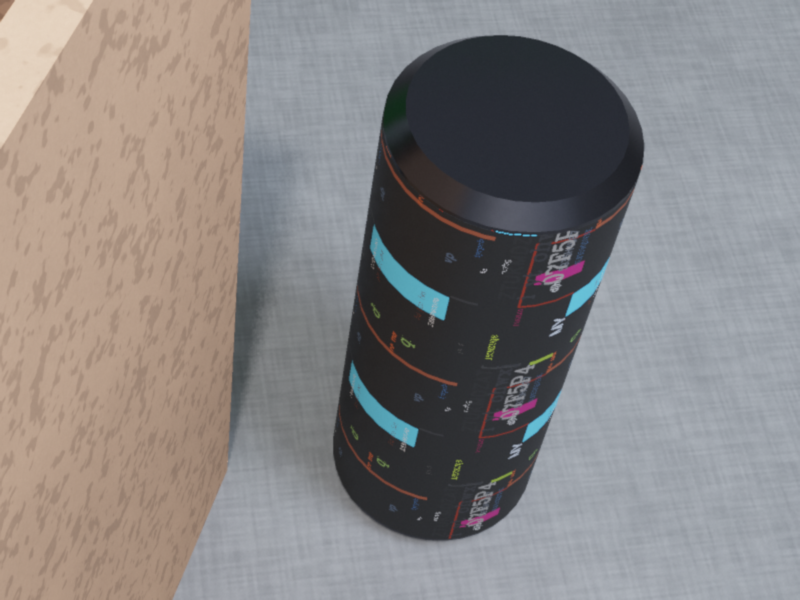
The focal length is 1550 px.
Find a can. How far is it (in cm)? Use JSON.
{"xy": [477, 276], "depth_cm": 30.8}
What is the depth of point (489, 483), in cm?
37.7
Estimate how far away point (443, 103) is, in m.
0.308
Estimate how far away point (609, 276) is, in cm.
46.0
